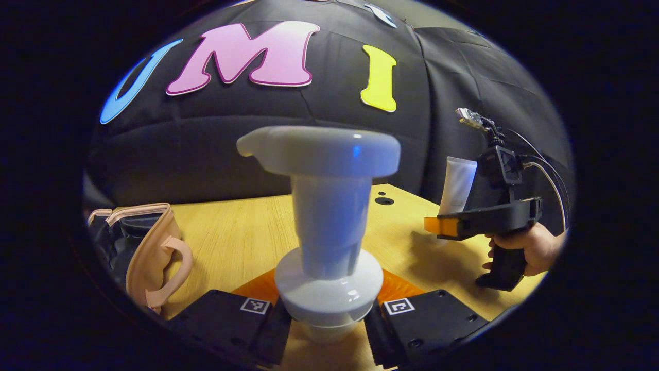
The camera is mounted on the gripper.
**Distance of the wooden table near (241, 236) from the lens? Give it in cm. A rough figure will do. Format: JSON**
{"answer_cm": 26}

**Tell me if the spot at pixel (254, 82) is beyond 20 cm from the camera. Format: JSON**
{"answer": true}

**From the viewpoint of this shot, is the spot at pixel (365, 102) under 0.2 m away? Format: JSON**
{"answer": false}

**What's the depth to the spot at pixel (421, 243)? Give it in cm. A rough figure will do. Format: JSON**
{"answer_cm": 25}

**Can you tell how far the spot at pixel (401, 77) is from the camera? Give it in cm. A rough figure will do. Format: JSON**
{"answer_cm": 42}

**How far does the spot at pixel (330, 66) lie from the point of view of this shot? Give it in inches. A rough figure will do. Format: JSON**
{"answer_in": 12}

